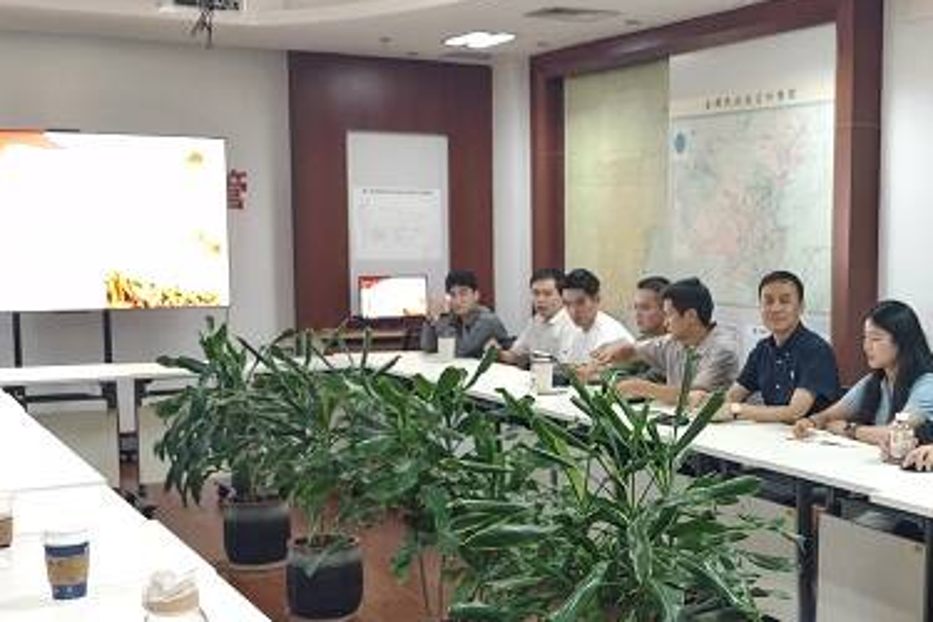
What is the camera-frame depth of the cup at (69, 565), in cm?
264.4
